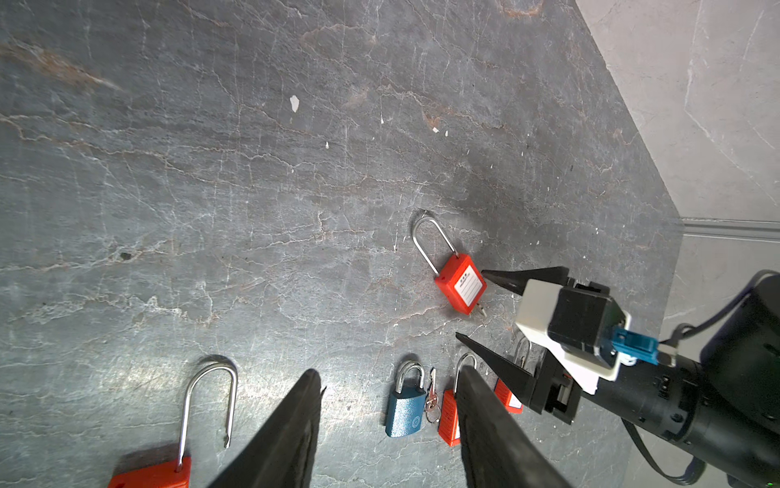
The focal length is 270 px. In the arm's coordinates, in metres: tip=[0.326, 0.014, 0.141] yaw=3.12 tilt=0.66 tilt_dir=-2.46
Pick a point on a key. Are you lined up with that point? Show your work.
Key: pixel (478, 311)
Going straight down, the gripper lands at: (297, 295)
Error right in the picture ≈ 0.204 m
Error up in the picture ≈ -0.049 m
Picture right, in the arm's axes = (cos(yaw), sin(yaw)) = (cos(3.12), sin(3.12)) = (-1.000, 0.022)
Picture up, in the arm's axes = (-sin(yaw), cos(yaw)) = (-0.022, -1.000)
Move = error right × picture right + error up × picture up = 0.204 × (-1.000, 0.022) + (-0.049) × (-0.022, -1.000) = (-0.203, 0.053) m
Goal = tip + move = (0.326, 0.014) + (-0.203, 0.053) = (0.123, 0.067) m
Length of the move = √((-0.203)² + 0.053²) = 0.210 m
Lined up (within 0.02 m)? 0.210 ≥ 0.02, so no
